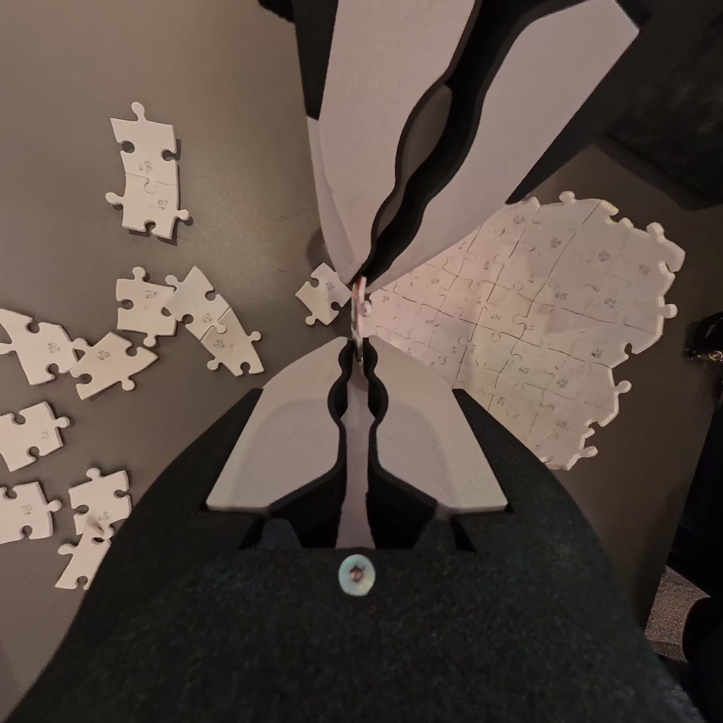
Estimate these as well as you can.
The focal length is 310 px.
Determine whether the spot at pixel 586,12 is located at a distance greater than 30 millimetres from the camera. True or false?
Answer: True
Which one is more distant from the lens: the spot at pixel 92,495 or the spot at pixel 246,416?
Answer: The spot at pixel 92,495
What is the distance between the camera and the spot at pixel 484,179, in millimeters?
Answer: 86 millimetres
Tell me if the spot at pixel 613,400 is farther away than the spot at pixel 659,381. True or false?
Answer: False
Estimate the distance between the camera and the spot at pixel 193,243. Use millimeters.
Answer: 172 millimetres
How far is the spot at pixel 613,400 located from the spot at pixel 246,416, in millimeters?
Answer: 159 millimetres
